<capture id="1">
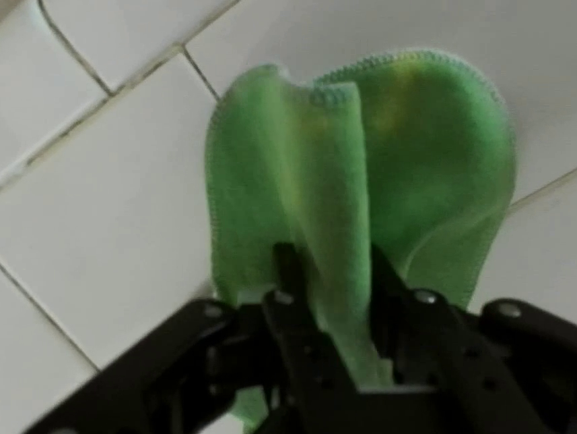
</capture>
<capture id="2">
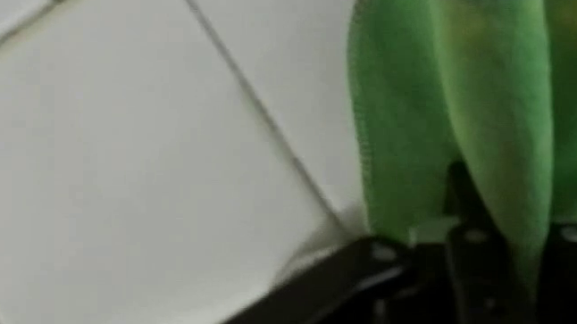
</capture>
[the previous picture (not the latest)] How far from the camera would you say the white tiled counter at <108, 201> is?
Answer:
6.9 in
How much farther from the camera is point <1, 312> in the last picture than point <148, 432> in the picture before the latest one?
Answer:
5.2 in
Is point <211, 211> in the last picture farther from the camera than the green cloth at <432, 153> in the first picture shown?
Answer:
Yes
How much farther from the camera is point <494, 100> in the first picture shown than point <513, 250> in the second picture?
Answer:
1.2 in
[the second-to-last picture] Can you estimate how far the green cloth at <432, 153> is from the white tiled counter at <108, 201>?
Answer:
4.4 in
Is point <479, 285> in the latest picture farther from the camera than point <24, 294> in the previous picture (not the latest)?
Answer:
No
